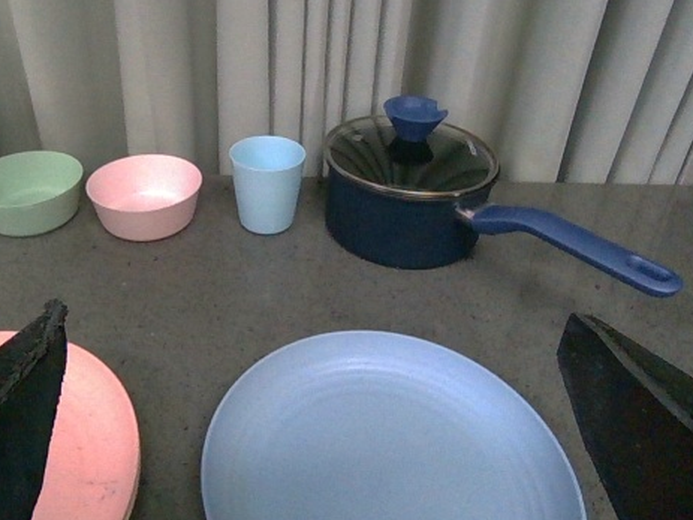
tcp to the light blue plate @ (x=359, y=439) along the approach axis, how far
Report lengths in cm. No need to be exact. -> The light blue plate @ (x=359, y=439) is 19 centimetres ahead.
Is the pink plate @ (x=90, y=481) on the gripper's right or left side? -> It's left for the pink plate @ (x=90, y=481).
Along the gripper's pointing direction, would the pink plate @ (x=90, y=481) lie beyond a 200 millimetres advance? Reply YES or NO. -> NO
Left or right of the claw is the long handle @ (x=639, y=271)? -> Confirmed: right.
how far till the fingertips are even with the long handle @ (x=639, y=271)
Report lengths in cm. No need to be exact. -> Around 26 centimetres forward.
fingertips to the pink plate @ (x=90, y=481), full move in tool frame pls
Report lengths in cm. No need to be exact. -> The TCP reaches the pink plate @ (x=90, y=481) after a tool-frame translation of 11 centimetres to the left, 26 centimetres down and 15 centimetres forward.
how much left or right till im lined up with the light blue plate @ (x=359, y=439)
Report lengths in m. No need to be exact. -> 0.06 metres to the right to line up with the light blue plate @ (x=359, y=439).
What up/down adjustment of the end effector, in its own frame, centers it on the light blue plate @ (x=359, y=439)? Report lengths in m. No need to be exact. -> The up/down move of the end effector in its own frame that lines it up with the light blue plate @ (x=359, y=439) is 0.27 metres down.
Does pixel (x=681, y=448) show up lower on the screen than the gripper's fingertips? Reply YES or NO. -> YES.
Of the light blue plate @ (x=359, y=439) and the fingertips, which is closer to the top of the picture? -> The fingertips are nearer the top of the picture than the light blue plate @ (x=359, y=439).
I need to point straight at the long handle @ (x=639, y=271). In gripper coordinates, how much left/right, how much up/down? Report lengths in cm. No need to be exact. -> To line the gripper up with the long handle @ (x=639, y=271) in its own frame, it should move 26 centimetres to the right and 19 centimetres down.
